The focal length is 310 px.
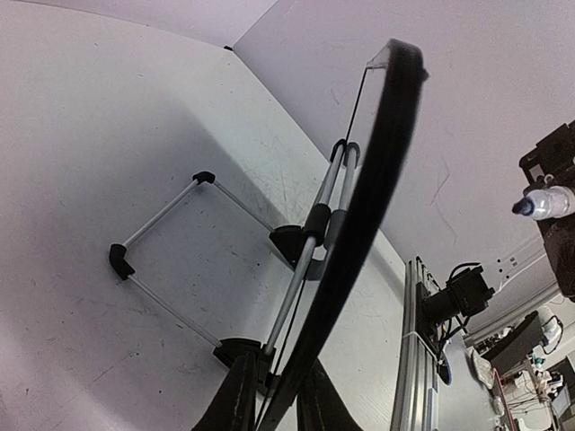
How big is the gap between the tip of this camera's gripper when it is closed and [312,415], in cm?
3.5

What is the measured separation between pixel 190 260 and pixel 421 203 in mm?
604

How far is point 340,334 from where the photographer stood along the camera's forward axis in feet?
1.099

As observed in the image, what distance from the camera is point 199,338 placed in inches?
8.04

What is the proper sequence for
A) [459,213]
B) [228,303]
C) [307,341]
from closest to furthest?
[307,341] < [228,303] < [459,213]

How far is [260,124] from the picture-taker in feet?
1.801

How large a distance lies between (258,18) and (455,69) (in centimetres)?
51.6

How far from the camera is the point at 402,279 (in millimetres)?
618

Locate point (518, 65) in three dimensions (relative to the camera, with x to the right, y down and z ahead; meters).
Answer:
(0.560, -0.337, 0.508)

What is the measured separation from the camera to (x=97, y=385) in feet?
0.431

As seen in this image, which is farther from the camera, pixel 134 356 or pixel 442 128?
pixel 442 128

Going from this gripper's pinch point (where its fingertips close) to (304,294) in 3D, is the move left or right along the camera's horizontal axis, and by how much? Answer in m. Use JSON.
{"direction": "right", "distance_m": 0.027}

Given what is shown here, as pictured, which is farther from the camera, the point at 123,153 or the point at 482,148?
the point at 482,148

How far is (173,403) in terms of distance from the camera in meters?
0.158

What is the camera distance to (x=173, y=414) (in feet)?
0.502

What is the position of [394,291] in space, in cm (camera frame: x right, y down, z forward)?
(22.0, 15.6, 54.4)

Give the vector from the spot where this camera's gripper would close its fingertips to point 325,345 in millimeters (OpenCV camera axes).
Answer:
(49, 93, 209)

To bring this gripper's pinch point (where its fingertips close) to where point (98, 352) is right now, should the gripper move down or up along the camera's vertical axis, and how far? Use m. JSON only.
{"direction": "down", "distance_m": 0.032}

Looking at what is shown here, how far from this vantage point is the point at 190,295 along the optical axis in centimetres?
22.3

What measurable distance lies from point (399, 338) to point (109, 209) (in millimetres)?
449

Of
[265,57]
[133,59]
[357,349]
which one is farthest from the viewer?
[265,57]

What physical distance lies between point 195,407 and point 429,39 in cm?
78.6

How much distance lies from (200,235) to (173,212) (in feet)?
0.106

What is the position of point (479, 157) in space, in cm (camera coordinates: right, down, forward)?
(46.5, -12.2, 60.3)

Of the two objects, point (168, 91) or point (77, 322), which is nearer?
point (77, 322)

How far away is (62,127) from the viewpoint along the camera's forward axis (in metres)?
0.213

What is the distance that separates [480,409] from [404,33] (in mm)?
929
